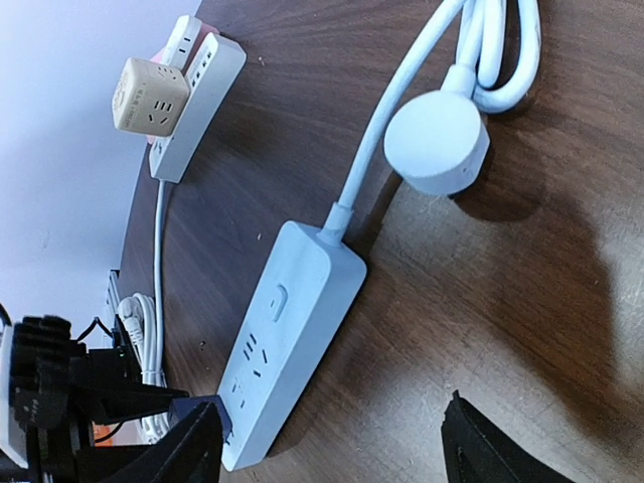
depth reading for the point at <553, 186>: 107 millimetres.
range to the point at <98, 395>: 153 millimetres.
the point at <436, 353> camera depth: 135 millimetres.
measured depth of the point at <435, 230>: 142 millimetres.
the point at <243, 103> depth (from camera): 266 millimetres.
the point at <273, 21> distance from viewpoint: 251 millimetres.
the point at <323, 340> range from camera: 163 millimetres.
